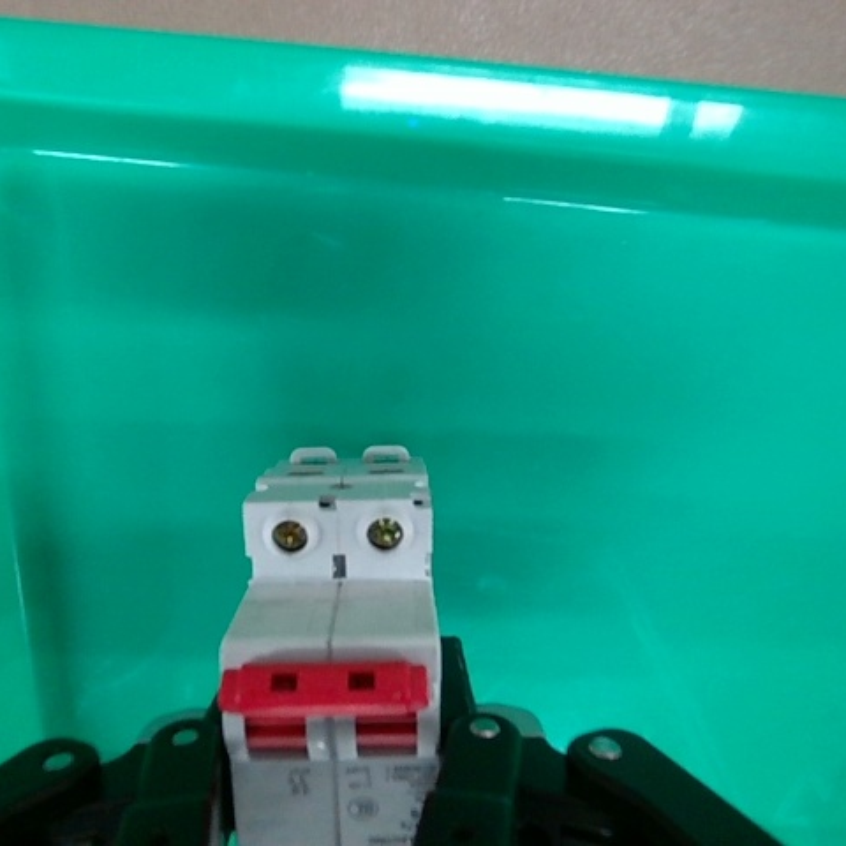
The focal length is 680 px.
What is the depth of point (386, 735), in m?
0.11
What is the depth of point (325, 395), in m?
0.18
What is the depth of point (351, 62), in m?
0.13
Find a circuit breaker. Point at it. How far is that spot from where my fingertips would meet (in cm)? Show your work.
Where the fingertips would meet: pixel (350, 674), depth ≈ 16.4 cm
Circuit breaker: pixel (337, 681), depth ≈ 10.8 cm
Ahead = object depth − fingertip depth = 10.8 − 16.4 = -5.6 cm
Right of the fingertips ≈ 0.2 cm
Down from the fingertips ≈ -1.9 cm
Straight-line distance = √(ahead² + right² + down²) = √((-5.6)² + 0.2² + (-1.9)²) = 5.9 cm
